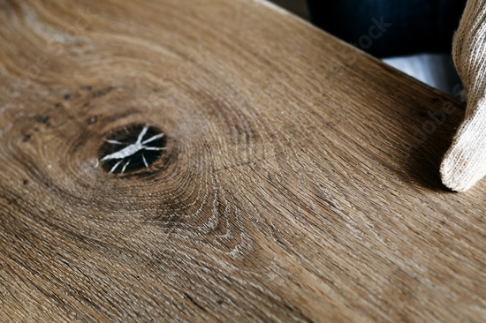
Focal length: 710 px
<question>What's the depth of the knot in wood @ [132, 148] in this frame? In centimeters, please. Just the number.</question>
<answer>52.3</answer>
